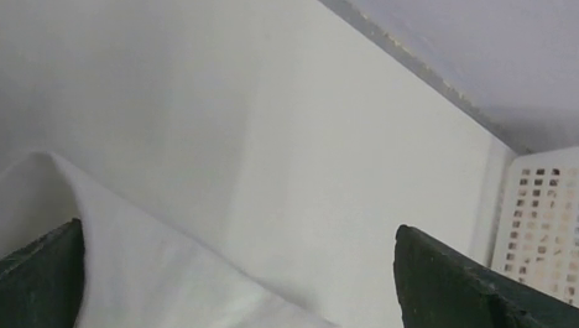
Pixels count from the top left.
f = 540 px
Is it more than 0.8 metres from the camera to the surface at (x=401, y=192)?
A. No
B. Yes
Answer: A. No
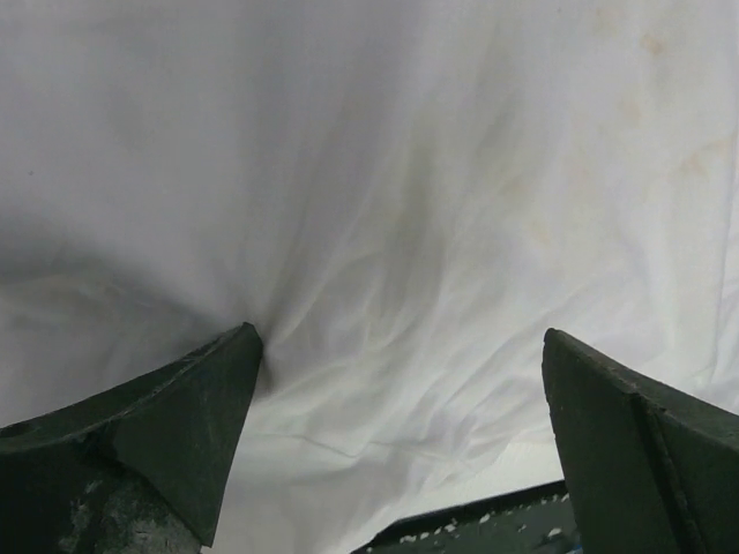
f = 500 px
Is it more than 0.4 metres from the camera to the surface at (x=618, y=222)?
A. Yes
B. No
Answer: B. No
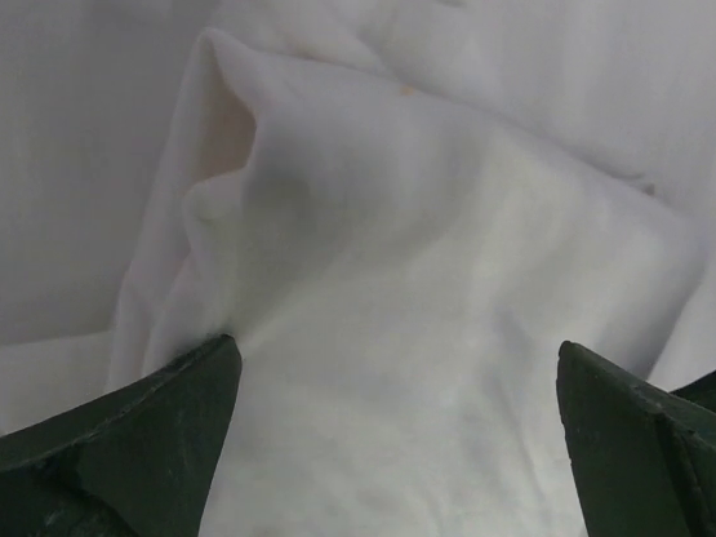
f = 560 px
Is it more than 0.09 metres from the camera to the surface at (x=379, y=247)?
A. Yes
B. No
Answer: A. Yes
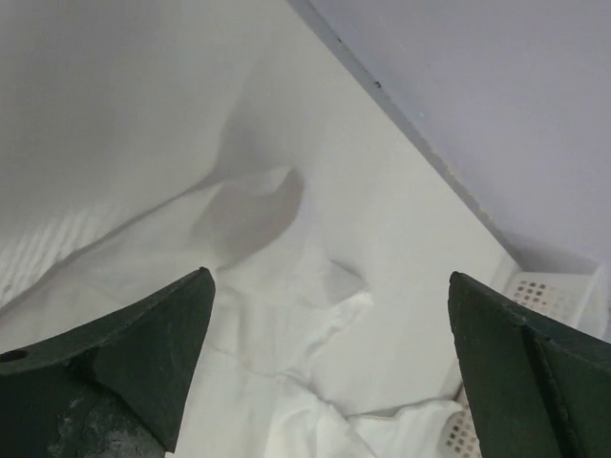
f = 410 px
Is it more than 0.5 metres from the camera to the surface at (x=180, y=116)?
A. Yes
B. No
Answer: B. No
